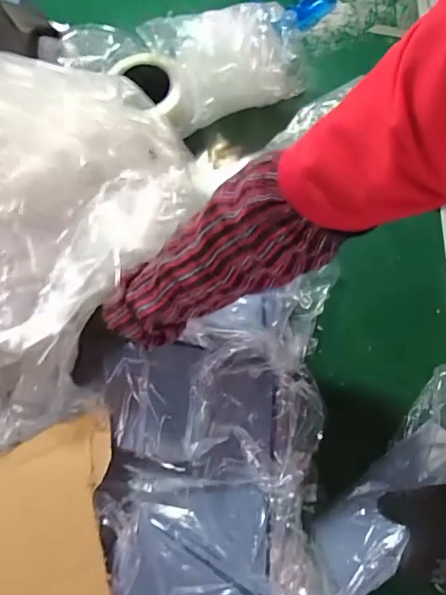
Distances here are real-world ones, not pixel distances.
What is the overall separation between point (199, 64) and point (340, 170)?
442 millimetres

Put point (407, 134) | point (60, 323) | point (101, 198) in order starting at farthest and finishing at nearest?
point (101, 198) → point (60, 323) → point (407, 134)

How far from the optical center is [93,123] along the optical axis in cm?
54.7

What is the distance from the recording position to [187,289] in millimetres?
428

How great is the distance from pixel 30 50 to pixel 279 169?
0.571 m

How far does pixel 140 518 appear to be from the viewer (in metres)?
0.541

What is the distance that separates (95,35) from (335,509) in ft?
2.402

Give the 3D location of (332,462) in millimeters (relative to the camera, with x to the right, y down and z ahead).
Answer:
(168, 240, 667)

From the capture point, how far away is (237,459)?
55.0 cm

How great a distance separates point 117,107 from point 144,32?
0.209 m

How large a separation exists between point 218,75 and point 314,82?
16.1 centimetres

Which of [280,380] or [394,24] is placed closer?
[280,380]

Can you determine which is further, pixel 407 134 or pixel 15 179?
pixel 15 179

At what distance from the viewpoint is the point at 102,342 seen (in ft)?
1.807

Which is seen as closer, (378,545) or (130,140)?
(378,545)

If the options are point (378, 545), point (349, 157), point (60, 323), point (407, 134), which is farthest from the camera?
point (60, 323)

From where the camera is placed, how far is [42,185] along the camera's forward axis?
0.542 m

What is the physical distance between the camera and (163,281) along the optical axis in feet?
1.428

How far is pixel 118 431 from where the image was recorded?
22.28 inches

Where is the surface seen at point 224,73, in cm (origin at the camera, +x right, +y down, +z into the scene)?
(1.0, -31.2, 63.0)

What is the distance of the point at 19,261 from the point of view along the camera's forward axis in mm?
538

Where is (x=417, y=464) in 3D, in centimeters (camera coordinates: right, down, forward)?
(22.5, 18.9, 49.7)

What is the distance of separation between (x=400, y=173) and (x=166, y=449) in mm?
416
